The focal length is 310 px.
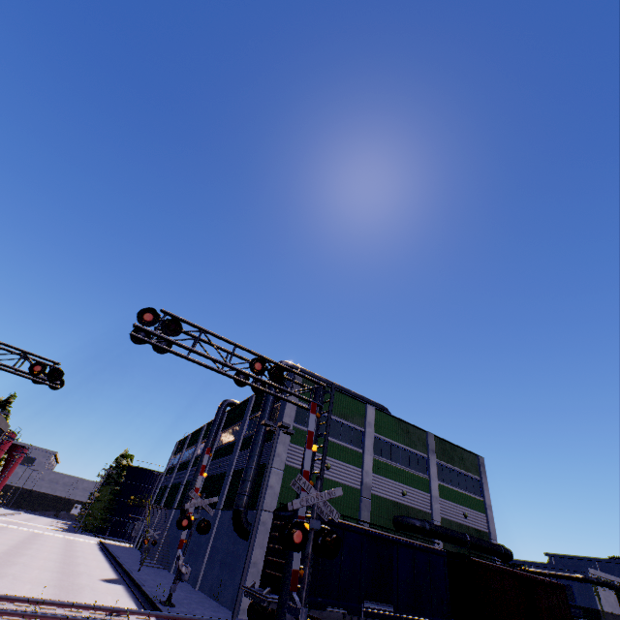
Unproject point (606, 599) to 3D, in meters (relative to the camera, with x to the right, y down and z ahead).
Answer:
(55.31, 53.87, 57.75)

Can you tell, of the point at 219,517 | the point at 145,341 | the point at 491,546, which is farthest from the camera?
the point at 491,546

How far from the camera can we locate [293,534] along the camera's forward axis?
29.3 feet

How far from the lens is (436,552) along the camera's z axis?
19312 millimetres

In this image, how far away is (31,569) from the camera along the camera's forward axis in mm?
18781

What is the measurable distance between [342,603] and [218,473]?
59.9ft

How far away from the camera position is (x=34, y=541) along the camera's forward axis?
3159cm

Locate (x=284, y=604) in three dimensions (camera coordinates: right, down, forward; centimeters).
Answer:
(-77, 879, 924)

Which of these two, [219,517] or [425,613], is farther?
[219,517]

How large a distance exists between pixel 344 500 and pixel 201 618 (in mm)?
11833

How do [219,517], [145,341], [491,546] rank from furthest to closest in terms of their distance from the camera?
[491,546] > [219,517] > [145,341]

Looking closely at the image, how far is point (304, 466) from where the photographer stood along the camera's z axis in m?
10.3

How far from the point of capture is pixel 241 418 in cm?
3181

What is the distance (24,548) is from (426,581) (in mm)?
31517

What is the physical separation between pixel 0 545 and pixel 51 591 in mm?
15965

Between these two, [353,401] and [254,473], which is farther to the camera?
[353,401]

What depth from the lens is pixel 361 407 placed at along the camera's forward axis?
28203mm

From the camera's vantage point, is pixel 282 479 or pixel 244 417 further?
pixel 244 417

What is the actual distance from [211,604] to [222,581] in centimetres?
170

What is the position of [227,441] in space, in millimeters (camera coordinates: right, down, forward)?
(-8725, 13828, 32656)

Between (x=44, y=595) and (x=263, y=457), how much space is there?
12757 millimetres

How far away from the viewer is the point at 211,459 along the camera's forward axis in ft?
111

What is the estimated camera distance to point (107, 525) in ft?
196
